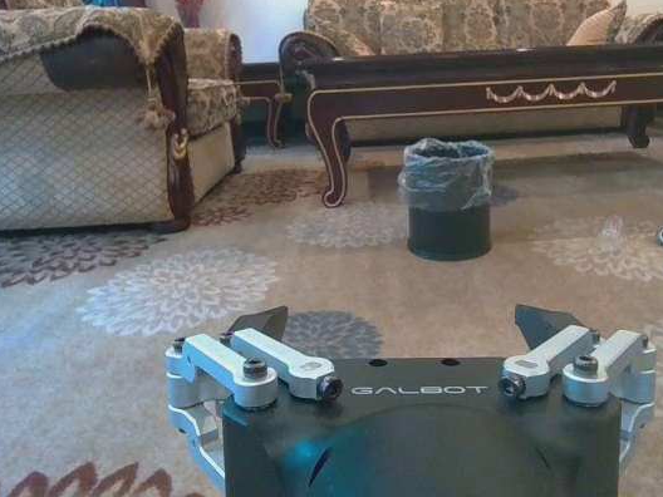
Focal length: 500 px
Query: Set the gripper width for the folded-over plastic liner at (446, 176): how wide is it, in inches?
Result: It measures about 8.6 inches.
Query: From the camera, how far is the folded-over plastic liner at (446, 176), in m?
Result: Depth: 1.196 meters.
